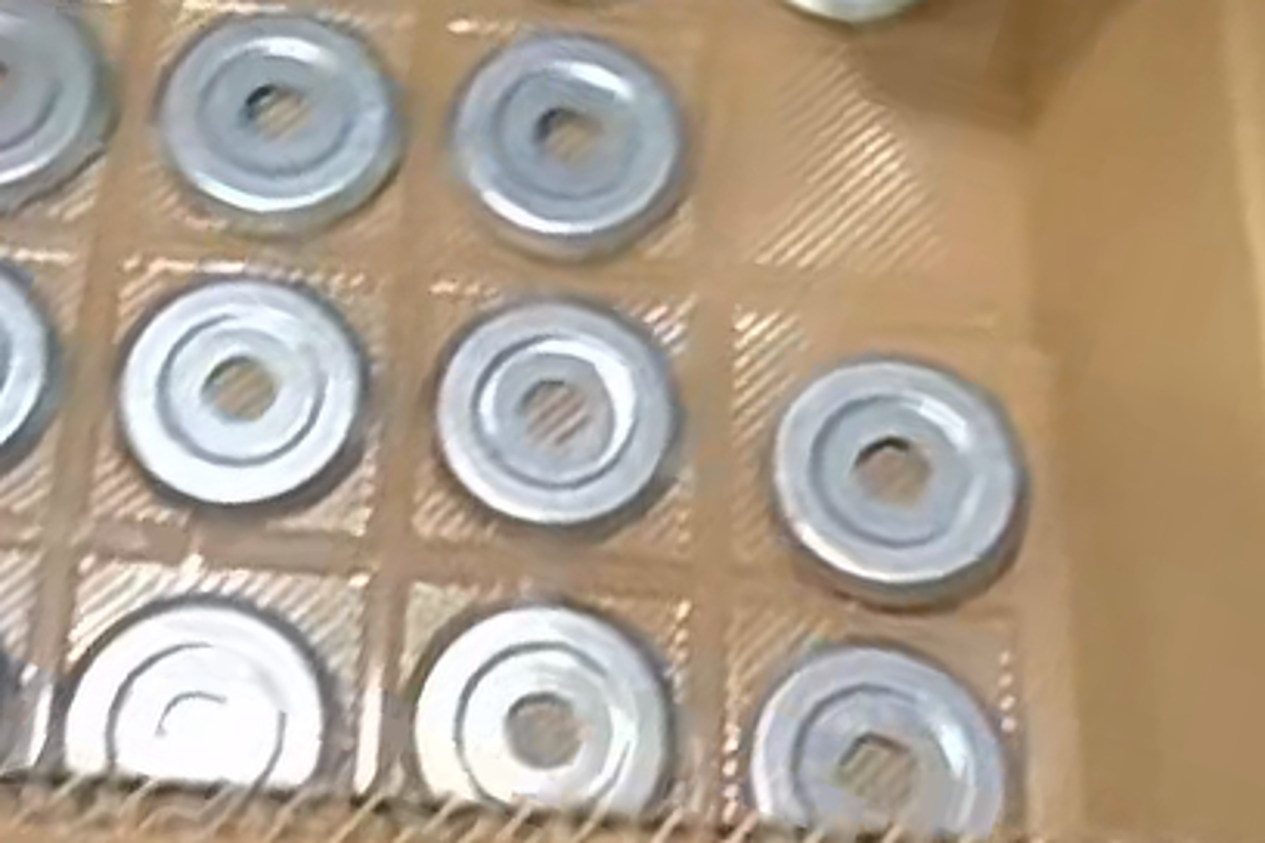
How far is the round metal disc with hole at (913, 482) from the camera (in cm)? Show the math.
Endpoints: (770, 482), (1025, 482)
Physical size ≈ 8.0 cm
Apparent size = 1025 - 770 = 255 px
Focal length ≈ 1760 px
Distance from the camera = focal length * physical size / apparent size = 1760 * 8.0 / 255 = 55.2 cm
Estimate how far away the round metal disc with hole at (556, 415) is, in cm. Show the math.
Endpoints: (432, 415), (679, 415)
Physical size ≈ 7.9 cm
Apparent size = 679 - 432 = 247 px
Distance from the camera = focal length * physical size / apparent size = 1760 * 7.9 / 247 = 56.3 cm
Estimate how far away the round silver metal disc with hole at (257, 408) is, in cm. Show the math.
Endpoints: (117, 394), (366, 394)
Physical size ≈ 8.0 cm
Apparent size = 366 - 117 = 249 px
Distance from the camera = focal length * physical size / apparent size = 1760 * 8.0 / 249 = 56.5 cm
